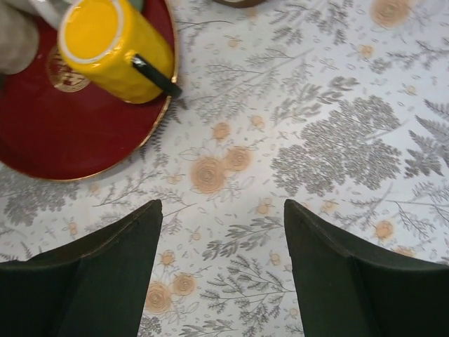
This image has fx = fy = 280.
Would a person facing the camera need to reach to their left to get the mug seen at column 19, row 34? no
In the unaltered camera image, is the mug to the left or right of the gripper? left
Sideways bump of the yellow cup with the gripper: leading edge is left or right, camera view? left
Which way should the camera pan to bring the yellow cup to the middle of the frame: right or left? left
